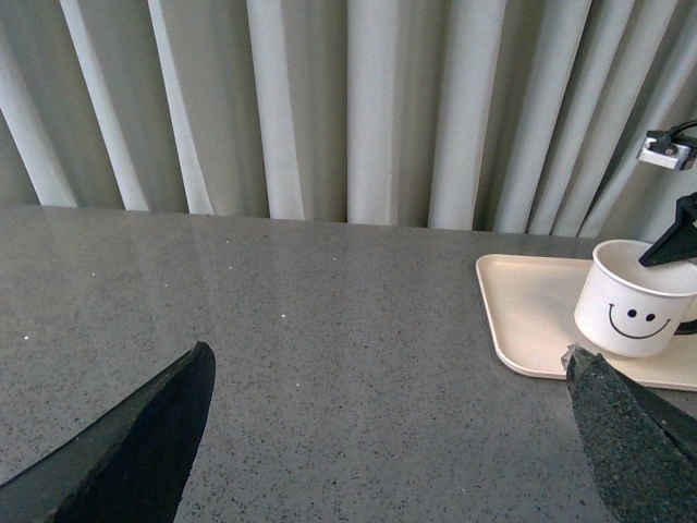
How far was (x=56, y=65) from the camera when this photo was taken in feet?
2.106

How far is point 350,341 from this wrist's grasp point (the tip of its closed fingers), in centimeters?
36.3

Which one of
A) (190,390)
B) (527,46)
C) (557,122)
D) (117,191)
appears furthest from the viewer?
(117,191)

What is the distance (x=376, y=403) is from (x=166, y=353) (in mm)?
220

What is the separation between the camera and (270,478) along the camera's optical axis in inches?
12.92

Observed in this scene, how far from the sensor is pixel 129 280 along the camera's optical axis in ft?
1.836

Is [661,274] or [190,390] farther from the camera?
[661,274]

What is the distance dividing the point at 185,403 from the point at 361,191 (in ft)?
1.990

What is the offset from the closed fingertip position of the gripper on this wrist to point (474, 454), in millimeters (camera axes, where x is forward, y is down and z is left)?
(247, 129, -93)

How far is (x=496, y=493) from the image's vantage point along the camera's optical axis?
32.2 centimetres

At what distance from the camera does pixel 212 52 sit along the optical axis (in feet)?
1.935

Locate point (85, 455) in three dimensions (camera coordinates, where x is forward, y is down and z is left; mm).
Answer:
(65, 28, 39)

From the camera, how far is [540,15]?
52.4 centimetres

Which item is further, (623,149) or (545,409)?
(623,149)

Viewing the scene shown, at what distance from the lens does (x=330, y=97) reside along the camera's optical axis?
62.4 centimetres

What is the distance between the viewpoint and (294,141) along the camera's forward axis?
24.45 inches

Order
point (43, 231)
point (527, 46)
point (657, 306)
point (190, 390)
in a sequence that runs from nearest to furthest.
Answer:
point (190, 390)
point (657, 306)
point (527, 46)
point (43, 231)

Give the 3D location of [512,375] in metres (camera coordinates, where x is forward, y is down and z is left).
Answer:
(0.422, 0.104, -0.160)

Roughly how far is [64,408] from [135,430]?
39.2 centimetres

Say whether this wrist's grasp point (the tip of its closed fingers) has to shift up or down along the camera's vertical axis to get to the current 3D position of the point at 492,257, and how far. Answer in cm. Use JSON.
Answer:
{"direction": "up", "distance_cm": 3.6}

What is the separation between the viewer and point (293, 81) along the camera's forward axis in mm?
574

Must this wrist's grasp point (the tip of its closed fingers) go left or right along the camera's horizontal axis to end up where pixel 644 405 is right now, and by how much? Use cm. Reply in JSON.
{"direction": "right", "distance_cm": 4.5}

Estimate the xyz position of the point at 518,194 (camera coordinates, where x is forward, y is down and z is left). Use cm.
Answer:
(64.3, -10.9, -25.4)

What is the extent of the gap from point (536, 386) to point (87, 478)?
41.9 centimetres

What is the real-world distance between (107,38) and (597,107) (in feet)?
2.156

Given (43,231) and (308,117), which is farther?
(43,231)

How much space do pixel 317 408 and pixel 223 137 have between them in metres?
0.455
